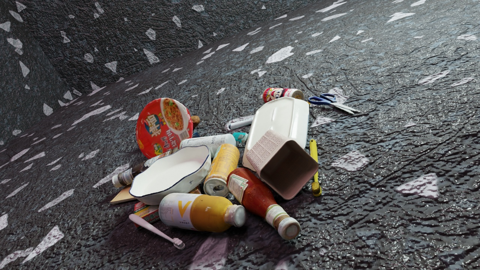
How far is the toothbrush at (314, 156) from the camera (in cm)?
68.4
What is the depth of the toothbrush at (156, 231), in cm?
68.3
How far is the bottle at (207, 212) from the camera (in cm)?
64.6
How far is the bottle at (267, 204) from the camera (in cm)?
61.2
